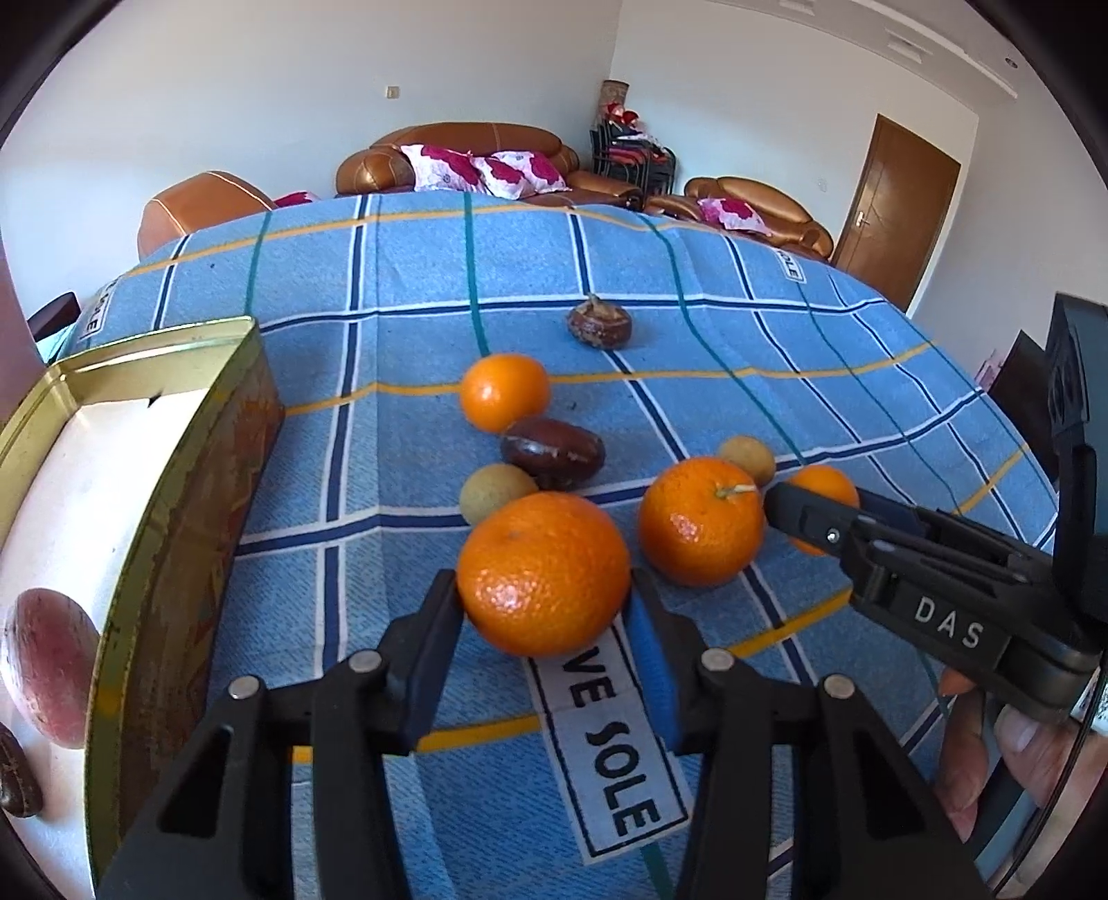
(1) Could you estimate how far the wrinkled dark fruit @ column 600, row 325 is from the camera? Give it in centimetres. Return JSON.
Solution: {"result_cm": 23.8}
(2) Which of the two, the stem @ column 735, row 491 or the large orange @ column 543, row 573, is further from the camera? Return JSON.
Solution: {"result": "stem"}
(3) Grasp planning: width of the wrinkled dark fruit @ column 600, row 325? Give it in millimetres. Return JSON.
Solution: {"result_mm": 40}
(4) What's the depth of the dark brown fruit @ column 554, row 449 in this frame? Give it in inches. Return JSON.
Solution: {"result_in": 5.9}
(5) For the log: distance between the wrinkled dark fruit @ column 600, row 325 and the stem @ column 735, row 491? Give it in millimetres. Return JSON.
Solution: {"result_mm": 148}
